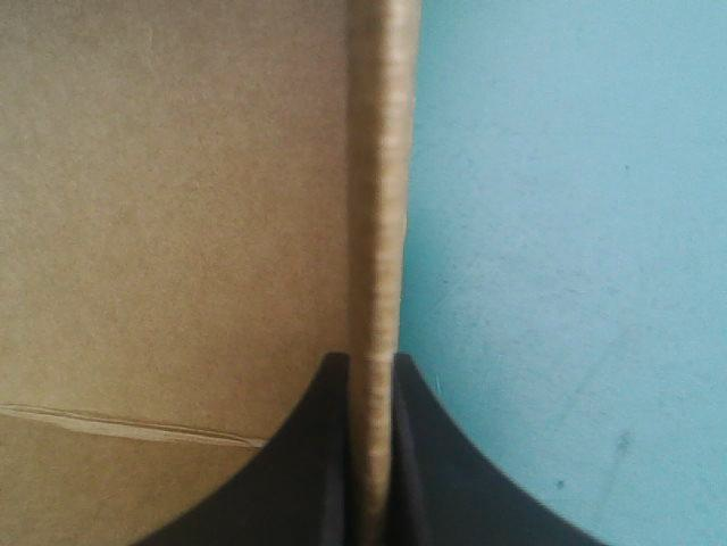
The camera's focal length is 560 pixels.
I'm checking: pixel column 690, row 51 further than 200 millimeters from the camera? Reply YES or NO.

YES.

From where the camera is, is pixel column 496, row 383 the more distant one compared to pixel column 215, row 262? Reply YES or NO.

YES.

Which has the larger distance to the camera, pixel column 419, row 198 or pixel column 125, row 379?

Pixel column 419, row 198.

